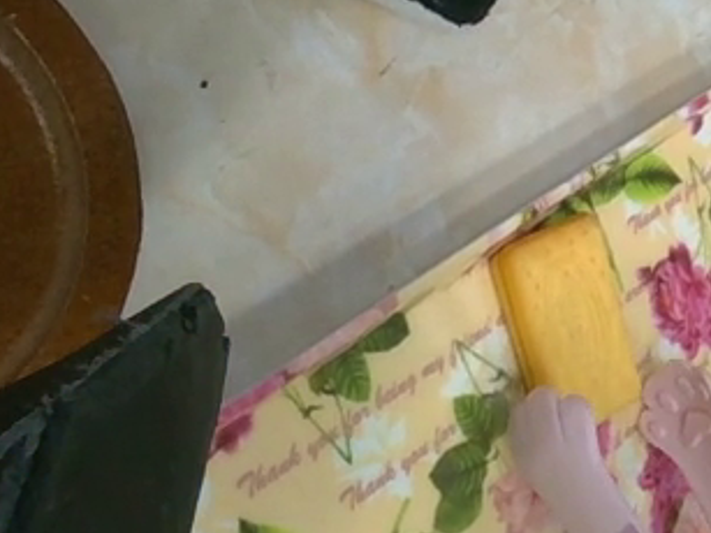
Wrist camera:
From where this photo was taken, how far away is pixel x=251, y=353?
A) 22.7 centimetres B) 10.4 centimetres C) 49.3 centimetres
A) 22.7 centimetres

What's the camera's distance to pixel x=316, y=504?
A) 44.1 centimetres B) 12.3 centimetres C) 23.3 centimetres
C) 23.3 centimetres

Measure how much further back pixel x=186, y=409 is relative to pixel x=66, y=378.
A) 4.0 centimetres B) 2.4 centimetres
B) 2.4 centimetres

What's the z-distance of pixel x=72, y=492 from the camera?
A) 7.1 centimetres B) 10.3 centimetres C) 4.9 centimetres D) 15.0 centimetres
B) 10.3 centimetres

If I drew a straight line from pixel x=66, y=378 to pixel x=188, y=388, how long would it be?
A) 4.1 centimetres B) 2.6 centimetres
B) 2.6 centimetres

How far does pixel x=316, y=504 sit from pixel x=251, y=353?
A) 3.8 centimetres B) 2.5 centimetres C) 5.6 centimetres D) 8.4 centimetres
A) 3.8 centimetres

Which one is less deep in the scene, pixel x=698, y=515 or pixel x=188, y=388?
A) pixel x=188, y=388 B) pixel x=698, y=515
A) pixel x=188, y=388

